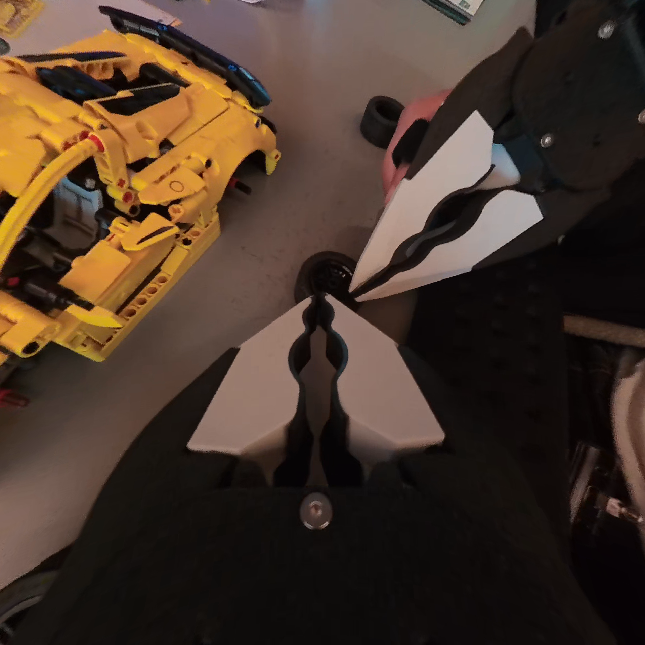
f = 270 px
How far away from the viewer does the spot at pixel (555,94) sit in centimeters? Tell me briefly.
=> About 11.8 cm from the camera.
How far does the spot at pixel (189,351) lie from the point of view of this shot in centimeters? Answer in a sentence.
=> The depth is 14.9 cm.
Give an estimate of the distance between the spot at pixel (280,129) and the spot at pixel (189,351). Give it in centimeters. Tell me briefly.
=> Roughly 20.8 cm.
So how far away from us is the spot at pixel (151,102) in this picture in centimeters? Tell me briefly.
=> 13.3 cm, roughly.
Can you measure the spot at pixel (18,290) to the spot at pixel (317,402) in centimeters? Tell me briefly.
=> Around 13.9 cm, point to point.
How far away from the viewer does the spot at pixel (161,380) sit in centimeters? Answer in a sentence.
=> That's 14.0 cm.
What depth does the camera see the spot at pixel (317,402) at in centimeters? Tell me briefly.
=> Roughly 15.5 cm.
